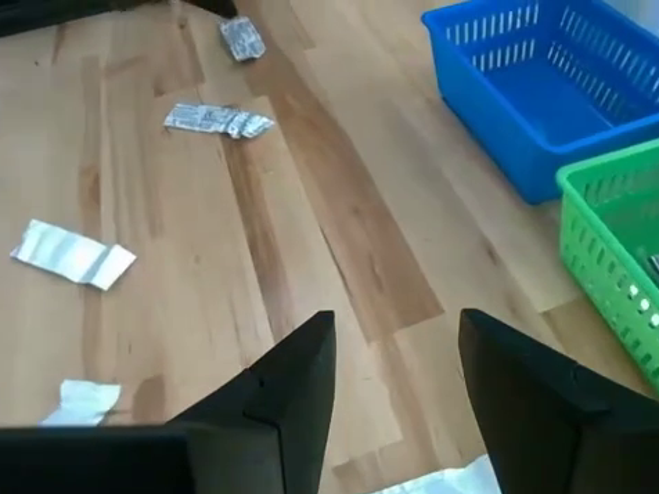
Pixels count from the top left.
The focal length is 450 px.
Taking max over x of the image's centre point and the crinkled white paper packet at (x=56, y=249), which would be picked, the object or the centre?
the centre

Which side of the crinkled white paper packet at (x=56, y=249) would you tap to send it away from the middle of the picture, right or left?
right

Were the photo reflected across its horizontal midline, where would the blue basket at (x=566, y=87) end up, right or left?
right

